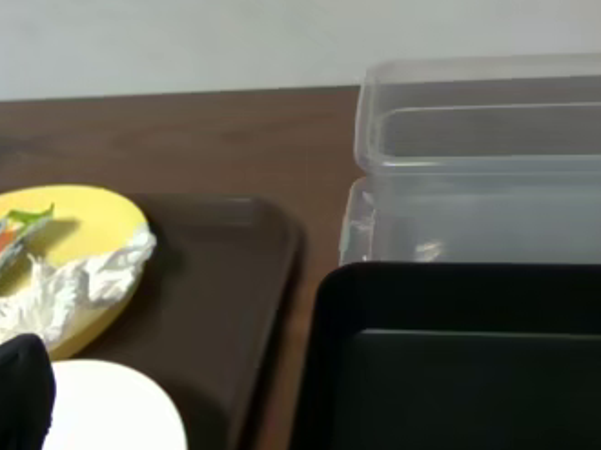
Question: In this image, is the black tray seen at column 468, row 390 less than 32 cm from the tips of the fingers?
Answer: Yes

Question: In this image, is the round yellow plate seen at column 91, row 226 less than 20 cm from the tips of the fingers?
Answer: No

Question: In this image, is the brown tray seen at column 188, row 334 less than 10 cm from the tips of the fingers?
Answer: No

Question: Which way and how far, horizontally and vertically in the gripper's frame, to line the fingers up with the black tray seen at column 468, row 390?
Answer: Right by 6.6 cm; down by 14.6 cm

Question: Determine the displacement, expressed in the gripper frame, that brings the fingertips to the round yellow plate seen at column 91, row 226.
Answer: Left by 16.7 cm; down by 13.4 cm; forward by 27.9 cm

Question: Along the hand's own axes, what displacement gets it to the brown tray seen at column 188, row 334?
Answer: Left by 8.1 cm; down by 15.0 cm; forward by 19.0 cm

